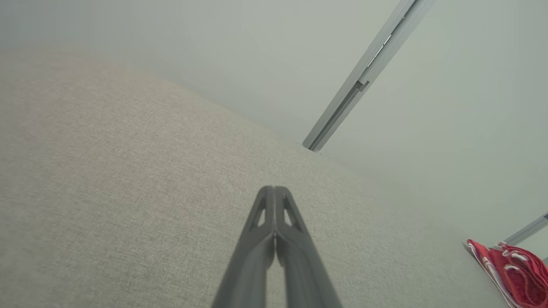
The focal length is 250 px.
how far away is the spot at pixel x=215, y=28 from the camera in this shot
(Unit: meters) 0.661
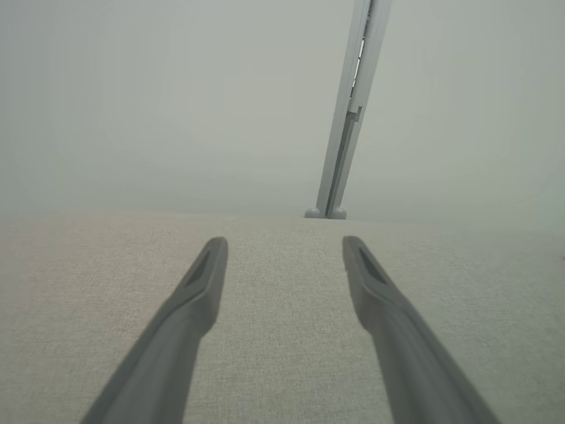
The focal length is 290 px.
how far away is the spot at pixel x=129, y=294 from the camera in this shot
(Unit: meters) 0.250
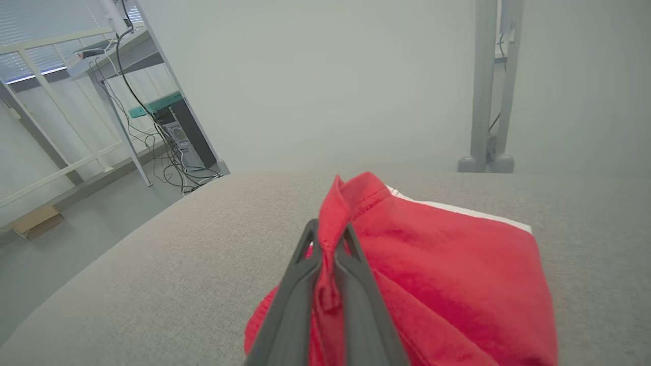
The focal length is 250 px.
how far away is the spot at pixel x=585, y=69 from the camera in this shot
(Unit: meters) 0.415
